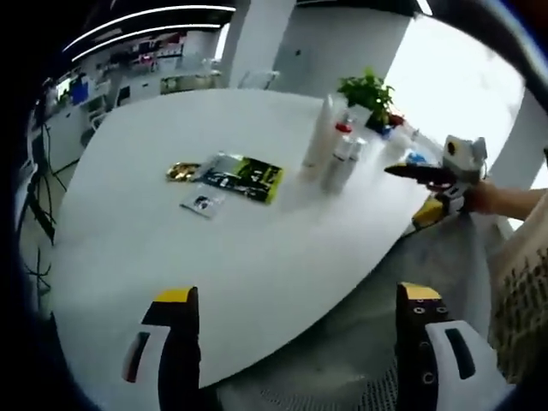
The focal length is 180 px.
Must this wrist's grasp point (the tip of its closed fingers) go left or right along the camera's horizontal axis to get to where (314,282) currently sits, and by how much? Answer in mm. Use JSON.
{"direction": "right", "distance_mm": 33}

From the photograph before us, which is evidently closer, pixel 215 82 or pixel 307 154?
pixel 307 154

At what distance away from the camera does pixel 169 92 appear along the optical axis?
8.836ft

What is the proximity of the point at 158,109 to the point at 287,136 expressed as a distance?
57.6 centimetres

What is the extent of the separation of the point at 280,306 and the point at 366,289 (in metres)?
0.137

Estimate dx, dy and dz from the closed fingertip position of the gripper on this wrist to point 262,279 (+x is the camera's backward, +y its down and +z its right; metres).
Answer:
(-0.092, 0.037, -0.035)

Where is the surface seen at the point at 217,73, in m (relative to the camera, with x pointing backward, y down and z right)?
(-1.682, -1.759, -0.950)

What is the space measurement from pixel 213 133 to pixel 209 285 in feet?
1.367

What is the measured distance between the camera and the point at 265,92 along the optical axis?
1016 millimetres

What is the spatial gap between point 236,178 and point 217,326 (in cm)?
25.6

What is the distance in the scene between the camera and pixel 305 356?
154mm

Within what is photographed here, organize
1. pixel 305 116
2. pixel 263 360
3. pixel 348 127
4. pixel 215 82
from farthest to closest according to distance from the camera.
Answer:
1. pixel 215 82
2. pixel 305 116
3. pixel 348 127
4. pixel 263 360

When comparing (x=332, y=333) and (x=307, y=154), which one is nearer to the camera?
(x=332, y=333)

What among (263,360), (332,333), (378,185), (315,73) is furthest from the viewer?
(315,73)

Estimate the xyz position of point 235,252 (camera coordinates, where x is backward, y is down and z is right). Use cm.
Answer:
(-23.3, 5.6, -7.6)

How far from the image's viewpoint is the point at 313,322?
192 mm

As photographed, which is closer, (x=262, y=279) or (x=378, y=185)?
(x=262, y=279)

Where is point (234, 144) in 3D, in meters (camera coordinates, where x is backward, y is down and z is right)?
(-0.423, -0.168, -0.147)

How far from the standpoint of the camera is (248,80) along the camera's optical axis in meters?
0.987

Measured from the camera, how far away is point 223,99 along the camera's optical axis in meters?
0.707

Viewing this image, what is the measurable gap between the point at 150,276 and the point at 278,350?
0.181 meters

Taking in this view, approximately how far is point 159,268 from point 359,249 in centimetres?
30.8

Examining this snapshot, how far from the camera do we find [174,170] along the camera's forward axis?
0.300 meters

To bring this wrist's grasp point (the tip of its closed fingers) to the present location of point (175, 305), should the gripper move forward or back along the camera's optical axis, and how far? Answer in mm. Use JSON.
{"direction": "back", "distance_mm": 51}

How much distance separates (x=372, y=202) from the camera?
1.346ft

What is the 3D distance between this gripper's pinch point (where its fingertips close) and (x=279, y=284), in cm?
10.4

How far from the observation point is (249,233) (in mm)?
260
